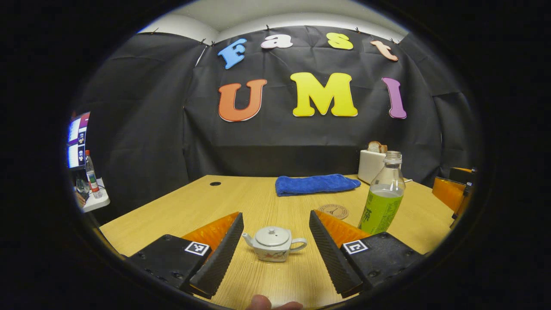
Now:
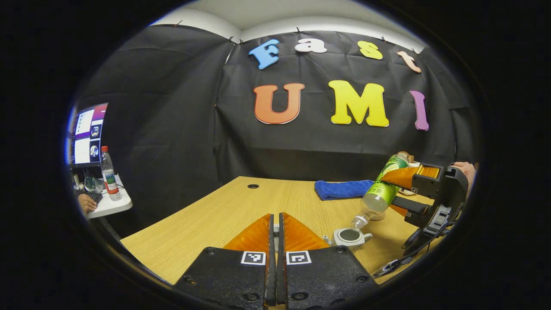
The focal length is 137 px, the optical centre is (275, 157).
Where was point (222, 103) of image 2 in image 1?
[190, 104]
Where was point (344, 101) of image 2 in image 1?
[306, 93]
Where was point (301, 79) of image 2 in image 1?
[264, 74]
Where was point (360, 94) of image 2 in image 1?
[324, 85]
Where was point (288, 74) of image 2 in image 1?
[252, 71]
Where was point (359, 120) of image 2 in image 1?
[323, 111]
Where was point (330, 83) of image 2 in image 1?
[292, 76]
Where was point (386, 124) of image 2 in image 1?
[354, 113]
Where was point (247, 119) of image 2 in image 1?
[212, 119]
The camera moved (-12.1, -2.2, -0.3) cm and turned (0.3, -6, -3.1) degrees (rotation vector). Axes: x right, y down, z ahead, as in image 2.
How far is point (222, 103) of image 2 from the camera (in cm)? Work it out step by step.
Same point in image 1: (190, 104)
Lens distortion: too large to triangulate
Depth by eye ≈ 80.1 cm
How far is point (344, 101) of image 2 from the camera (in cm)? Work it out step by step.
Same point in image 1: (306, 93)
Lens distortion: too large to triangulate
Depth by eye ≈ 61.8 cm
